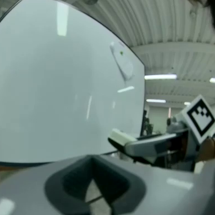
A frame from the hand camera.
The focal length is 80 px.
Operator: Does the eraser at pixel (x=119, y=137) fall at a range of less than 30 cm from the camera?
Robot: yes
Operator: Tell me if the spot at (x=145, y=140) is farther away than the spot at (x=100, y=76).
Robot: no
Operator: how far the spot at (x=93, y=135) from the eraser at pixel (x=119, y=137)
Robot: 28.1 cm
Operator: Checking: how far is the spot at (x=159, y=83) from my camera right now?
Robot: 344.6 cm
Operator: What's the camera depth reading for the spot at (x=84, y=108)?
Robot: 38.5 cm
